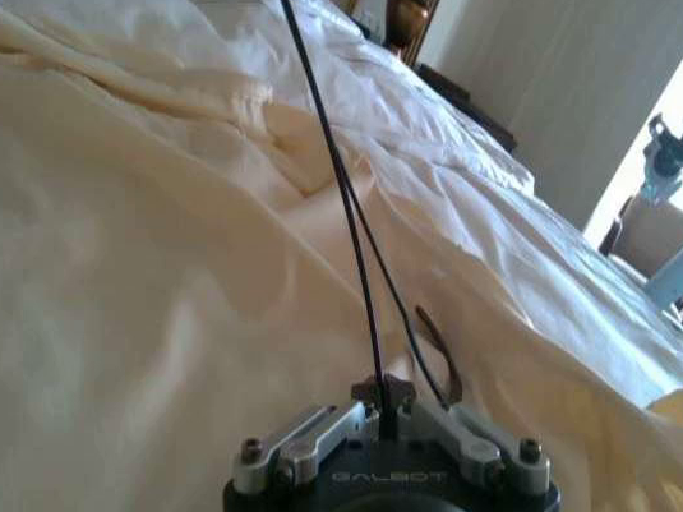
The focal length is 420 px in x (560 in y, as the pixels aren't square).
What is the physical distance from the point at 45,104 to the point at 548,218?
1.101 metres

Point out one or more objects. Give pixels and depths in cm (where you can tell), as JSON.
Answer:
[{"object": "yellow cloth", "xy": [107, 286], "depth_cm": 20.5}, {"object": "hanger", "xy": [344, 183]}]

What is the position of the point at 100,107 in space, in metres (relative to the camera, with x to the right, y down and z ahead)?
(-0.154, -0.071, 0.269)

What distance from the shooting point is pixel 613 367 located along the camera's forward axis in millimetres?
459

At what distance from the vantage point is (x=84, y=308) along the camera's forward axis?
191mm

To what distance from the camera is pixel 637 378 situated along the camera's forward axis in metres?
0.474

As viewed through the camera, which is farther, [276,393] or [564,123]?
[564,123]

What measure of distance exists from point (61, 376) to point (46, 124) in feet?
0.485

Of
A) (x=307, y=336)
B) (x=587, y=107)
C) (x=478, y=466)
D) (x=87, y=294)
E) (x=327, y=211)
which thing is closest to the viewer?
(x=478, y=466)

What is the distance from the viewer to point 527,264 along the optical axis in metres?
0.601

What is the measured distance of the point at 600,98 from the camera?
8.849 ft

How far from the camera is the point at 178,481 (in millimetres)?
159

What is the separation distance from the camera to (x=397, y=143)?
73.3 centimetres

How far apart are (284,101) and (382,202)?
21.2 cm

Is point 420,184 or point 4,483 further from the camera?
point 420,184

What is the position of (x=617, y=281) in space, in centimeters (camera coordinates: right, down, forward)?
(68.4, 4.8, 100.0)

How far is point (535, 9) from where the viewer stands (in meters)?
2.927

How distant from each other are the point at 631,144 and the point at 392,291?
9.661 ft
